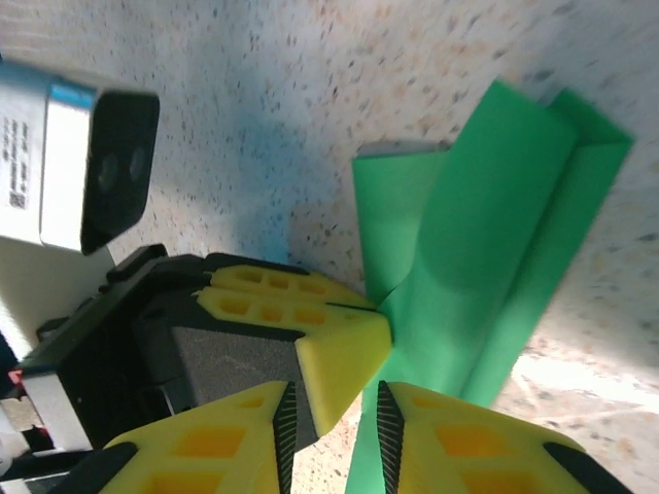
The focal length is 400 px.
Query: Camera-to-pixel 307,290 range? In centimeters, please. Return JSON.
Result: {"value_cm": 15}
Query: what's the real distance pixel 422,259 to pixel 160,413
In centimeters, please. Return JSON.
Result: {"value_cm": 9}
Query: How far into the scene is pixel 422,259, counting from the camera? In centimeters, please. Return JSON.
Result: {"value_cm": 11}
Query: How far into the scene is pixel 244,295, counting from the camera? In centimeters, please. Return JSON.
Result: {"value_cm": 13}
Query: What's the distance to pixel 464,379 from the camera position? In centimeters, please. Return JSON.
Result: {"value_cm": 12}
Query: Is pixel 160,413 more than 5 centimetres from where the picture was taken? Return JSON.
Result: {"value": true}
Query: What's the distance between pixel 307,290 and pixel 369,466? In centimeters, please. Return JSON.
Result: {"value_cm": 7}
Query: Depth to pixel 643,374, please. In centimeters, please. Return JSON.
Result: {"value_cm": 9}
